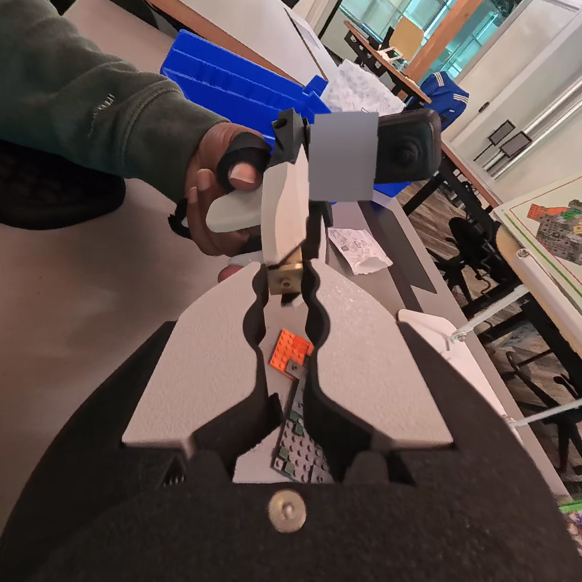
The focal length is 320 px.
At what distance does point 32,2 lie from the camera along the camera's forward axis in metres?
0.227

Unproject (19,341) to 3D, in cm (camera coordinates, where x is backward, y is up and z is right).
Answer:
(-20.0, -3.2, -17.3)

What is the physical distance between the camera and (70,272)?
0.802ft

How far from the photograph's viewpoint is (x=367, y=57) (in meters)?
3.231

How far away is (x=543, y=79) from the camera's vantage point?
4.171m

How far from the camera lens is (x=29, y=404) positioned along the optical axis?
0.185 m

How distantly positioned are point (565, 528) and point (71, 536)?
0.257 feet

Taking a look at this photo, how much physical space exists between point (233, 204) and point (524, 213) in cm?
43.8

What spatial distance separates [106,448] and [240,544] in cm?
3.3

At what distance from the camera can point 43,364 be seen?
0.200m

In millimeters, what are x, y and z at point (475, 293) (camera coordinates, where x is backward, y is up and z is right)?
(-2979, -17, 1714)

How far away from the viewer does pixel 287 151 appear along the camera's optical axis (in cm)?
15.7

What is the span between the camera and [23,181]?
0.245 m

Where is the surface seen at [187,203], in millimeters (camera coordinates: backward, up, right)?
(-222, 62, -73)

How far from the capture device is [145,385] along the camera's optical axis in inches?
2.93

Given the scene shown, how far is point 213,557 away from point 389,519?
1.04 inches
